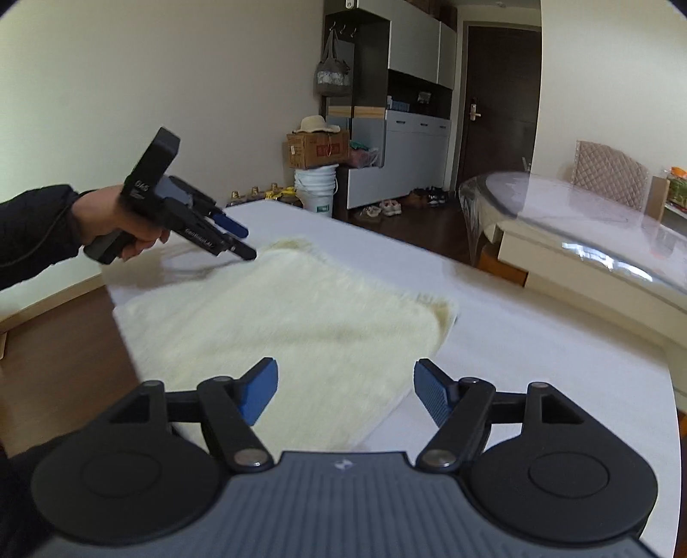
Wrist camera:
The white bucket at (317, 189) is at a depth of 2.13 m.
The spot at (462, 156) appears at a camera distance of 3.14 m.
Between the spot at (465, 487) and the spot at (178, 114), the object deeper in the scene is the spot at (178, 114).
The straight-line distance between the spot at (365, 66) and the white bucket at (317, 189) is 1.19 m.
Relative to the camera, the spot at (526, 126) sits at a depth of 2.48 m.
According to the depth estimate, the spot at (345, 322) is 0.30 m from the camera.
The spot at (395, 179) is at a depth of 2.65 m.
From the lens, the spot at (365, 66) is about 2.15 m away.
